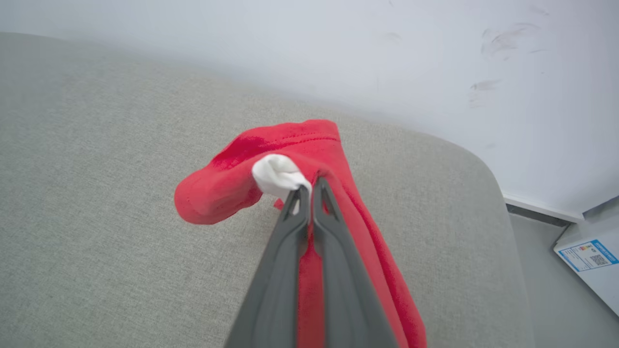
the point at x=500, y=196 camera range (cm):
35
depth to the point at x=52, y=262 (cm):
21
the point at x=135, y=335 compared to the point at x=65, y=173, nearer:
point at x=135, y=335
the point at x=509, y=94 vs the point at x=140, y=181 closest:
point at x=140, y=181
depth reading for the point at x=195, y=148 (cm):
31
